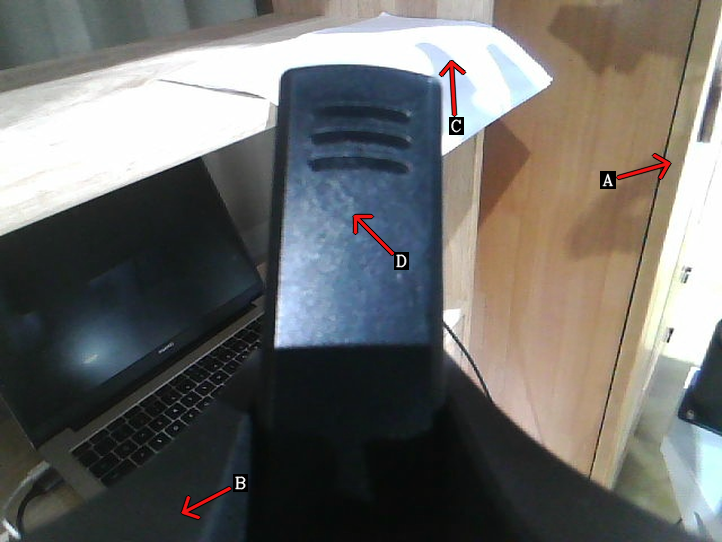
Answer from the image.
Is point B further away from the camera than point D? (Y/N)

N

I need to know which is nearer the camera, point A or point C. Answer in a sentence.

Checking point A against point C, the one with less depth is point C.

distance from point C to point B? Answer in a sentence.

As the crow flies, point C to point B is 464 millimeters.

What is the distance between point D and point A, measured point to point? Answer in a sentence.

The distance of point D from point A is about 606 millimeters.

